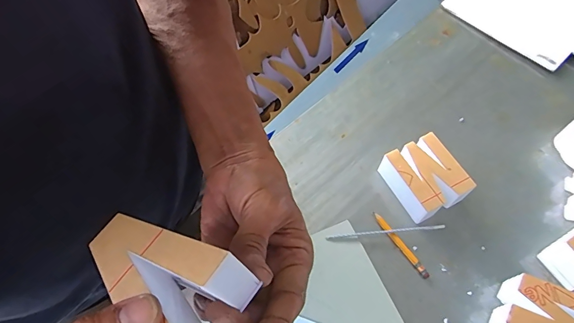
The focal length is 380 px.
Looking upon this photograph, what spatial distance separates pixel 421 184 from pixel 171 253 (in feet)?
1.070

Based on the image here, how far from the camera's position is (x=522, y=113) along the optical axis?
0.535m

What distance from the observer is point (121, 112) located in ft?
0.857

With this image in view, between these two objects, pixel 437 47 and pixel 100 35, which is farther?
pixel 437 47

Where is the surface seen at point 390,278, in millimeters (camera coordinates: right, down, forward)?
(115, 131, 427)

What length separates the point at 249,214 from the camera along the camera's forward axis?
9.74 inches

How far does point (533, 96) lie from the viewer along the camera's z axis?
0.551m

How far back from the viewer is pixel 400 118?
1.747 ft

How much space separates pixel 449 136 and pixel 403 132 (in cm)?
6.2

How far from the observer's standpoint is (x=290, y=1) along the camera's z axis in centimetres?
131.6

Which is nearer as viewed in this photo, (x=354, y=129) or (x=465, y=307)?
(x=465, y=307)

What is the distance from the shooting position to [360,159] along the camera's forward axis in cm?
49.7

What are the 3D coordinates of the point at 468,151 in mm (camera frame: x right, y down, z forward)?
(239, -14, 505)

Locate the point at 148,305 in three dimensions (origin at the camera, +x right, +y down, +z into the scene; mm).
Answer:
(-62, 64, 170)

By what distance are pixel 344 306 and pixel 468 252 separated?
0.160 m

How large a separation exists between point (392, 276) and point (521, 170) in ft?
0.756

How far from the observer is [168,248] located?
0.196 metres

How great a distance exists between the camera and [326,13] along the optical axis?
147.5 centimetres

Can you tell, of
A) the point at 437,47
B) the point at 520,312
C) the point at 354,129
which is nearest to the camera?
the point at 520,312

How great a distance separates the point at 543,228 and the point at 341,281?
10.36 inches

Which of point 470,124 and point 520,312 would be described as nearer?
point 520,312

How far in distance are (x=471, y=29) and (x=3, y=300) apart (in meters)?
0.674

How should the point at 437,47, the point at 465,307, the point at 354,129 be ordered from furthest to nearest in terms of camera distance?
1. the point at 437,47
2. the point at 354,129
3. the point at 465,307
